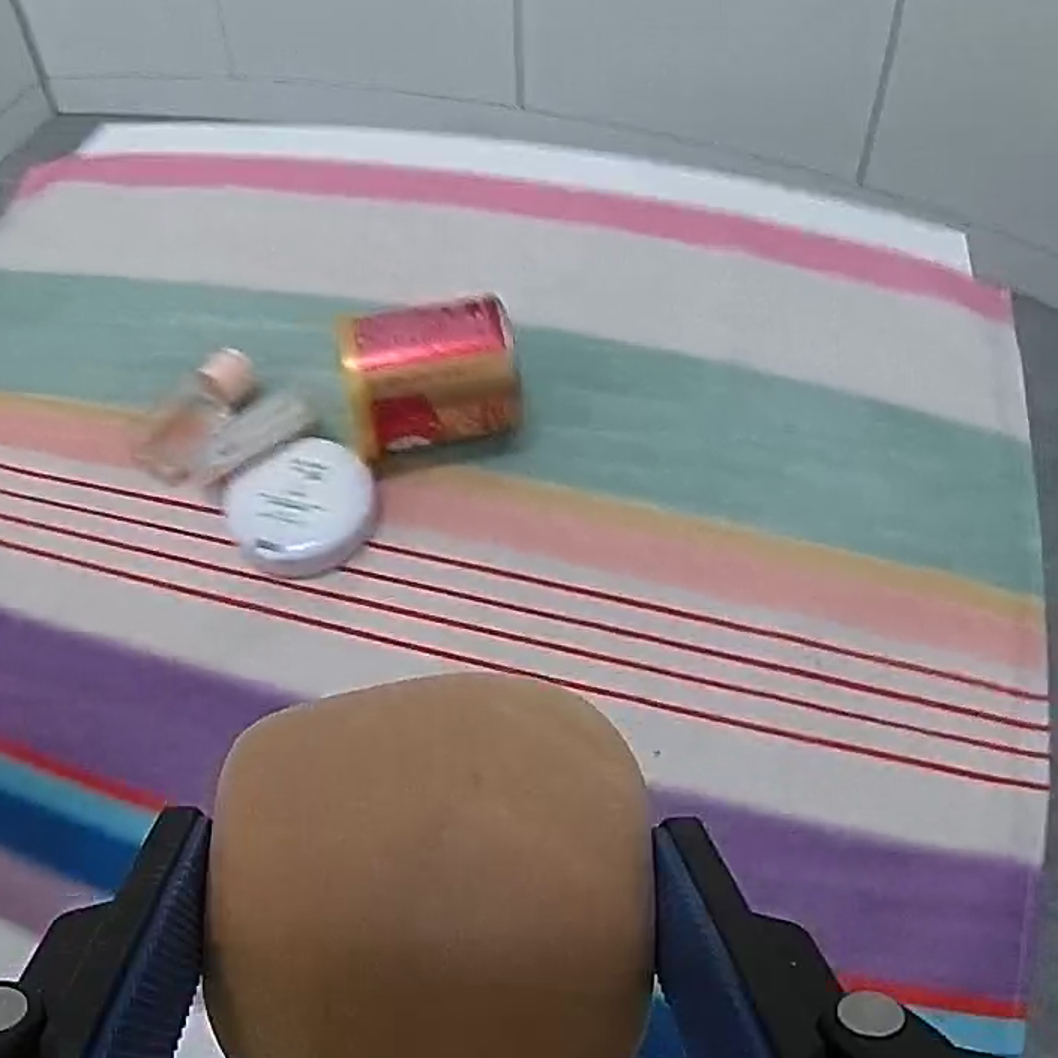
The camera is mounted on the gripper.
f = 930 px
To grasp the round white compact, what opening width is needed? A rough figure will do. Say it as you would aloud.
Fifty-five millimetres.
which of the tan makeup sponge and the striped cloth does the camera see from farther away
The striped cloth.
How far is the tan makeup sponge at x=429, y=856 from the striped cloth at x=755, y=524? A rough figure will do. Say it as you would aloud.
Two hundred seventy-one millimetres.
